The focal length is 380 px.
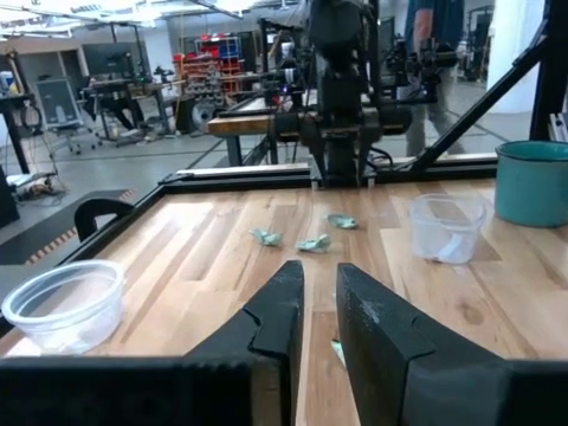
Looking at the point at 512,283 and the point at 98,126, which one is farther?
the point at 98,126

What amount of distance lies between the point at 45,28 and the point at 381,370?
553.8cm

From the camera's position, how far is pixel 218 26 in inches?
172.96

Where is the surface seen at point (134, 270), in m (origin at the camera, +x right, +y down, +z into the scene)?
(-0.197, 0.076, 0.506)

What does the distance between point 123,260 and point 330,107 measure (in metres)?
0.35

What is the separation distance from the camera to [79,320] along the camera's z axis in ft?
1.12

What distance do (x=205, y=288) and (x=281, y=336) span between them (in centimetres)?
40.0

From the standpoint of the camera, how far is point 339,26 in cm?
45.1

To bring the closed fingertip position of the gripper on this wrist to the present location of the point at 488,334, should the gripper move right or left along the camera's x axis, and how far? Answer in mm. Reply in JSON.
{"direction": "right", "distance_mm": 170}

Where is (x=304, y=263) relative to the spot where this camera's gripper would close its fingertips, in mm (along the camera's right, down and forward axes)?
(15, 44, 375)

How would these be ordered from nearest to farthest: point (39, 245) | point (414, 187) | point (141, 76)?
1. point (414, 187)
2. point (39, 245)
3. point (141, 76)

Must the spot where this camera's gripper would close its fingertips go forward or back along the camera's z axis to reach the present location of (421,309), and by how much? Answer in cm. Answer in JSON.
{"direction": "forward", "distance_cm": 26.8}

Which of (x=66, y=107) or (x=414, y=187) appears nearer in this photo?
(x=414, y=187)

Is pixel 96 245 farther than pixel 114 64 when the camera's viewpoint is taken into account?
No

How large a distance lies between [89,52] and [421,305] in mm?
5131

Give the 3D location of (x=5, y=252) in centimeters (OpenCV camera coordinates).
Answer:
(-189.0, 26.9, 259.9)

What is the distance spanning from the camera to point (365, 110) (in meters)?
0.52

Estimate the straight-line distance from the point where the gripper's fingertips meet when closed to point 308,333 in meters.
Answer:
0.27

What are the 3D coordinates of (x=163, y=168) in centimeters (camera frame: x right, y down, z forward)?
(-115.9, -42.8, 372.1)

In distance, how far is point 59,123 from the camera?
435.6cm

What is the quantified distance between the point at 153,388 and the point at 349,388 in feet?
0.97

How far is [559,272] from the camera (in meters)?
0.41

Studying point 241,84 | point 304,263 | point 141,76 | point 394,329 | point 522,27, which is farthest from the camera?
point 141,76

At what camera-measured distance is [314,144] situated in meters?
0.53

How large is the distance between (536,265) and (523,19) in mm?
3904

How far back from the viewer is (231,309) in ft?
1.33

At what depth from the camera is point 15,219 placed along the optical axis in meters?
3.14
